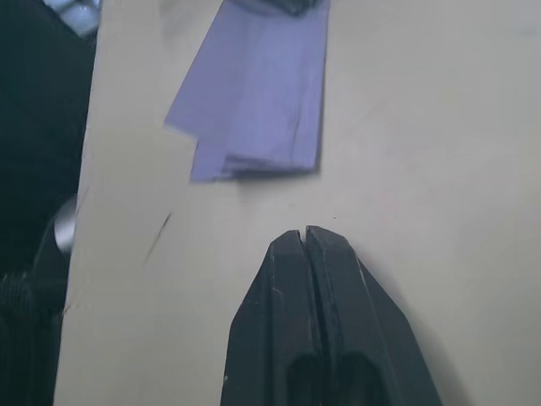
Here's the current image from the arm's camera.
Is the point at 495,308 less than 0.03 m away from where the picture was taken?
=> no
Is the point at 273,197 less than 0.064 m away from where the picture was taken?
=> no
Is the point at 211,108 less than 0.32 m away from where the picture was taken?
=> yes
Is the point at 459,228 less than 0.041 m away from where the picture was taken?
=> no
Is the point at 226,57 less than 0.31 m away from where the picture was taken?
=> yes
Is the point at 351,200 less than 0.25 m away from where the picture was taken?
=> yes
